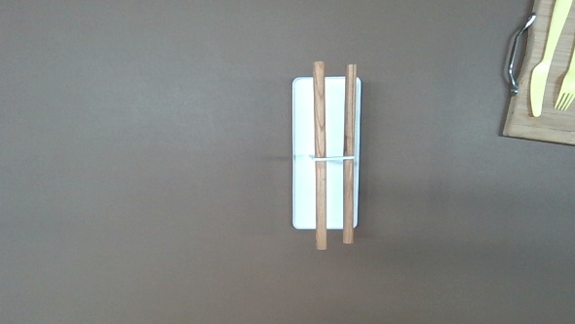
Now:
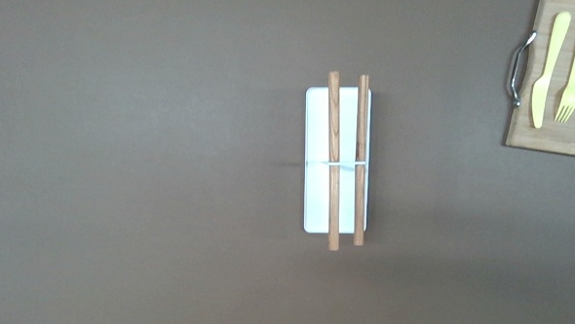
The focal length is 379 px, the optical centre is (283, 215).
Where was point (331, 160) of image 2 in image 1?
[317, 156]
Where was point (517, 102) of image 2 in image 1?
[515, 90]
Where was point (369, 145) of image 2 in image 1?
[359, 137]
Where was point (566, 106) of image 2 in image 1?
[567, 93]
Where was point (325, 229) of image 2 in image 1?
[314, 227]
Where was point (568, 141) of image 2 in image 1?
[568, 130]
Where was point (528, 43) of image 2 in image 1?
[527, 26]
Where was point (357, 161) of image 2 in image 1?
[345, 156]
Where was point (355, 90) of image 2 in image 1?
[342, 80]
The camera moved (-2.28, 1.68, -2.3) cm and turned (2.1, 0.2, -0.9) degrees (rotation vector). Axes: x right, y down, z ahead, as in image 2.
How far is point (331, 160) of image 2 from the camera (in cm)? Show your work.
Match in image 1: (317, 156)
Lens distortion: small
Corrected for the turn = (317, 156) rotated by (-2.1, -0.2, 0.9) degrees = (316, 171)
Shift in x = 316 - 331 = -15 px
Pixels from centre = 316 - 283 = 33 px
Depth = (focal length · move right - pixels from centre · move ahead) / shift = (379 · (-2.28) - 33 · (-2.3)) / (-15) = (-864.12 - (-75.9)) / (-15) = -788.22 / (-15) = 52.5 cm
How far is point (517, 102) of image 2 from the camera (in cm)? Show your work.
Match in image 1: (515, 90)
Lens distortion: small
Corrected for the turn = (515, 90) rotated by (-2.1, -0.2, 0.9) degrees = (512, 109)
Shift in y = 109 - 102 = 7 px, too small to triangulate
Estimated depth ≈ 60.4 cm
